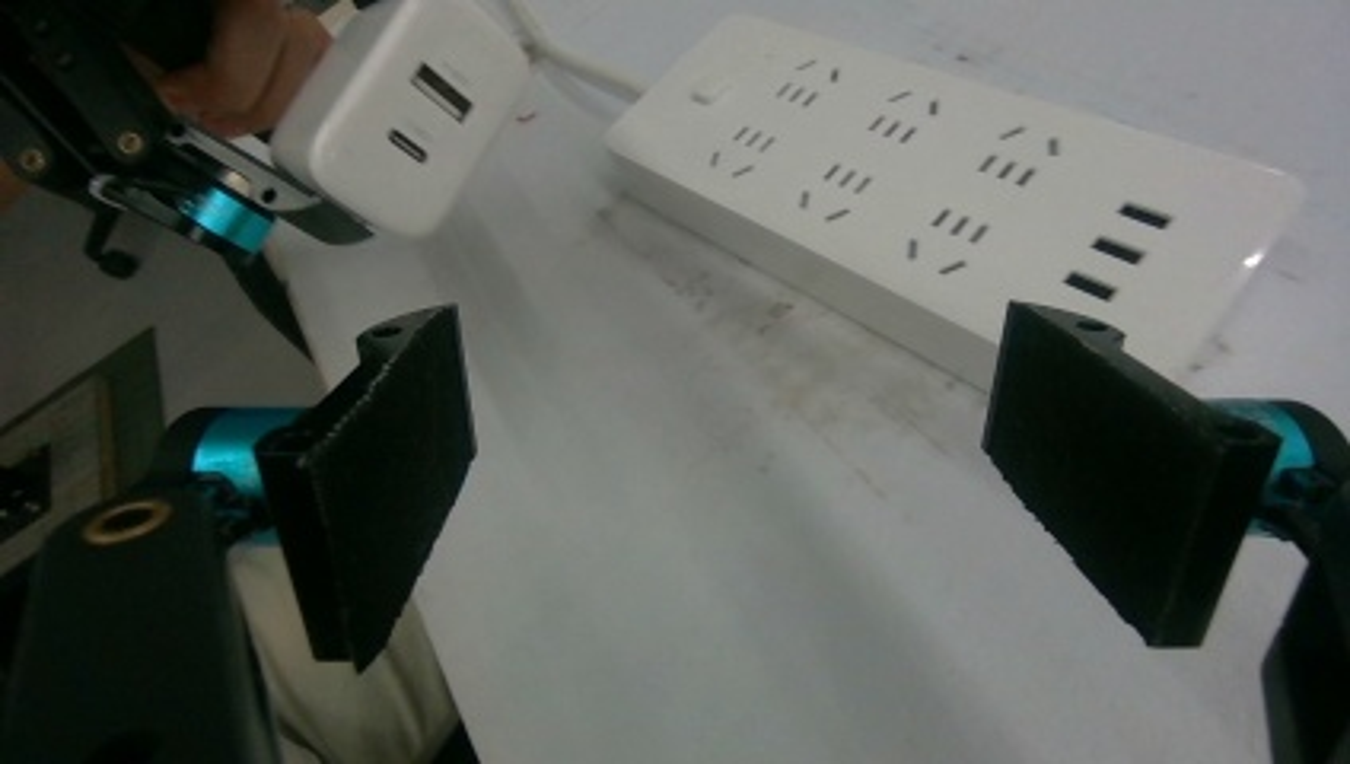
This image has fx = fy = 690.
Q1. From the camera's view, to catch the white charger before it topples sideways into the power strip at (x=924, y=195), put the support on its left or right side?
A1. right

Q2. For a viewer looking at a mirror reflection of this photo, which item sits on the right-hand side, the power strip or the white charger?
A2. the white charger

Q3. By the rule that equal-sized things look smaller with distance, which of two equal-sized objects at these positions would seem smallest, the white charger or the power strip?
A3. the power strip

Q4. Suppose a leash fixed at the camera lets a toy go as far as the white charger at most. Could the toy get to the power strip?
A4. no

